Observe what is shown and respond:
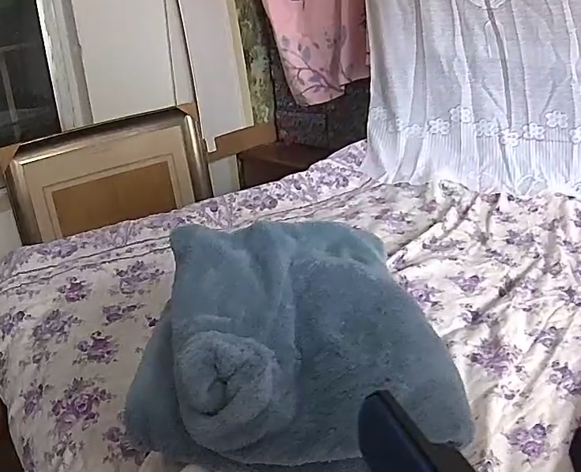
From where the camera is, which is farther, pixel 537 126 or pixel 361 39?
pixel 361 39

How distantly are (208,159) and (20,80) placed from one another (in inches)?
26.67

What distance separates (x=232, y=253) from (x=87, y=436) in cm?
24.2

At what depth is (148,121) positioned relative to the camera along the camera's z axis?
1.44 meters

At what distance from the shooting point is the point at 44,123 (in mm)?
1356

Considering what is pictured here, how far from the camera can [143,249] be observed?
71.6cm

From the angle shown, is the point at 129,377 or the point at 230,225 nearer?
the point at 129,377

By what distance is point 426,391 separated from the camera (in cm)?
23.0

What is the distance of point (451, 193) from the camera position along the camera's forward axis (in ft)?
2.98

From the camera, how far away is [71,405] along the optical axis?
422 mm

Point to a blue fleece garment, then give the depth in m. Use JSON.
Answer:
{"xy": [291, 359], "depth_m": 0.245}

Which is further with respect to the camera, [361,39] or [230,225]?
[361,39]

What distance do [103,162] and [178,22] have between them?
0.53m

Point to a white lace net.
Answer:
(560, 20)

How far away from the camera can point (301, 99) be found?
153.9 centimetres

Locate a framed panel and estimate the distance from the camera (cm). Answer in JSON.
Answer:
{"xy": [110, 177], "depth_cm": 139.8}

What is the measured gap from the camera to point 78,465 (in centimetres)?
36.2

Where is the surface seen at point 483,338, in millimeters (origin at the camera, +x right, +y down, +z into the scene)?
(224, 108, 510)

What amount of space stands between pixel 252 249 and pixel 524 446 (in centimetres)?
29.8

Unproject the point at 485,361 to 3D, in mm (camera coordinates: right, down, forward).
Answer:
(213, 124, 472)
